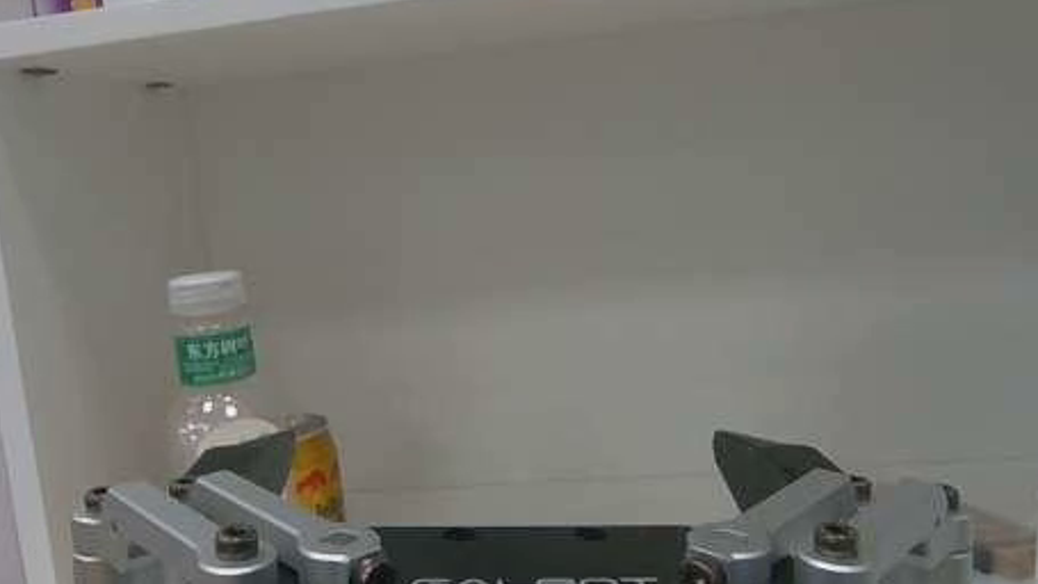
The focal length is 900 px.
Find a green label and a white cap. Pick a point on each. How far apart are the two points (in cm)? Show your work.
Green label: pixel (220, 357), depth ≈ 47.5 cm
White cap: pixel (199, 293), depth ≈ 47.5 cm
Difference in the image plane ≈ 3.5 cm
Depth difference = 47.5 − 47.5 = 0.0 cm
Distance = √(difference in the image plane² + depth difference²) = √(3.5² + 0.0²) = 3.5 cm
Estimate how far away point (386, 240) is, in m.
0.677
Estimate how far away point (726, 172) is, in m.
0.632
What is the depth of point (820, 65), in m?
0.613
